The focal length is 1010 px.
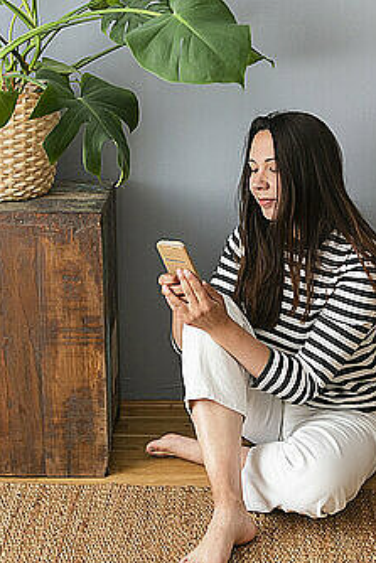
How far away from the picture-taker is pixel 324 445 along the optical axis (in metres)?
2.09

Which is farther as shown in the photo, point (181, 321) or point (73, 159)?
point (73, 159)

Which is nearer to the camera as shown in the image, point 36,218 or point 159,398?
point 36,218

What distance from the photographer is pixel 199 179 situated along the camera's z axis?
257 cm

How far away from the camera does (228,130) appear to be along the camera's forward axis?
2531mm

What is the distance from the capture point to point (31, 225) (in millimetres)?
2149

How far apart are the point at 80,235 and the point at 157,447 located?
58cm

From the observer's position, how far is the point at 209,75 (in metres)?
1.79

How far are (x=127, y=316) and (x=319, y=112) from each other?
730 millimetres

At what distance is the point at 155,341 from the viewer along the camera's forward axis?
8.82ft

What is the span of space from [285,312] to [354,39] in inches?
28.5

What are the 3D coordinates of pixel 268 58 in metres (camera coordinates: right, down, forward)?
(0.20, -0.56, 2.48)

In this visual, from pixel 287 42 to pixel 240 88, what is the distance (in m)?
0.16

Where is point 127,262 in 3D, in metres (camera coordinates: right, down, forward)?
(-0.16, -0.05, 2.63)

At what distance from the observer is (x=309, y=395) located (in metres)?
2.13

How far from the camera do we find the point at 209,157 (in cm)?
255

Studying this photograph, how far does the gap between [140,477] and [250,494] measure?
0.32 m

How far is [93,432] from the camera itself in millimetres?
2299

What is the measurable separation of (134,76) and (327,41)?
1.61 feet

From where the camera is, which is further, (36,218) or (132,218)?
(132,218)

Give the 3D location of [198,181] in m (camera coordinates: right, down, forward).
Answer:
(0.03, -0.26, 2.58)
